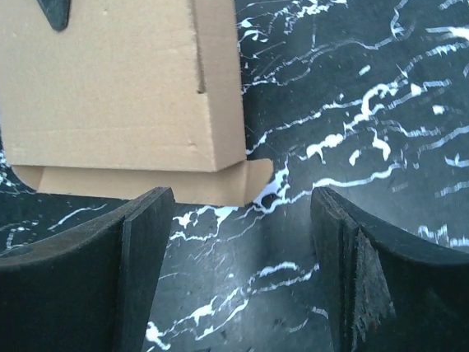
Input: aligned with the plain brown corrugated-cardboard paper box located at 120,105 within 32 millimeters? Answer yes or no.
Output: no
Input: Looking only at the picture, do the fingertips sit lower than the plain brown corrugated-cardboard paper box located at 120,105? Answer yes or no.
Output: yes
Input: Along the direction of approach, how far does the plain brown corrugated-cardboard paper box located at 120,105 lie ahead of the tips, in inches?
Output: 2.5 inches
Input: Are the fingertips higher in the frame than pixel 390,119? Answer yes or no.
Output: no
